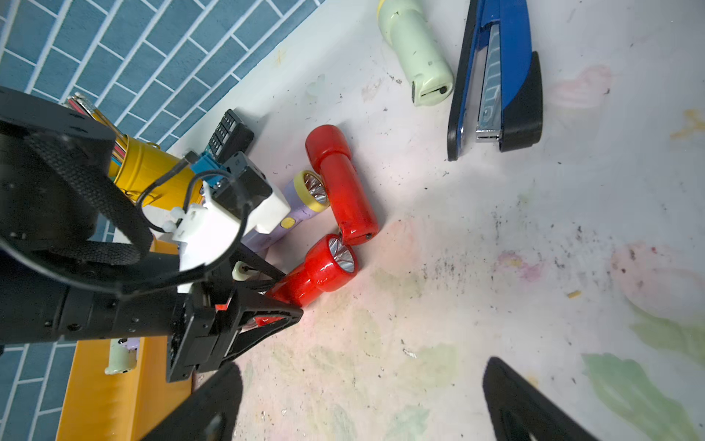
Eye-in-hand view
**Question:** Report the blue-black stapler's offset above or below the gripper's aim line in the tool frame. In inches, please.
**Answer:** 3.0 up

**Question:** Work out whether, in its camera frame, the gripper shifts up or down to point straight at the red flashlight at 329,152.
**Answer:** up

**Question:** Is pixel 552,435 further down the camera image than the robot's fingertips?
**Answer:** yes

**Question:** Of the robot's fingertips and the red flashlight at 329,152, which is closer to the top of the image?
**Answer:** the red flashlight at 329,152

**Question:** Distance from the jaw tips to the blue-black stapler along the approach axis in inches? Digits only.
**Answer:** 5.1

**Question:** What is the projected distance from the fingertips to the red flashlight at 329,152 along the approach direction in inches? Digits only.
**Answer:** 7.8

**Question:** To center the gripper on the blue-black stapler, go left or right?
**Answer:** right

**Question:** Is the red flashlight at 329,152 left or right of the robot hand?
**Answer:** left

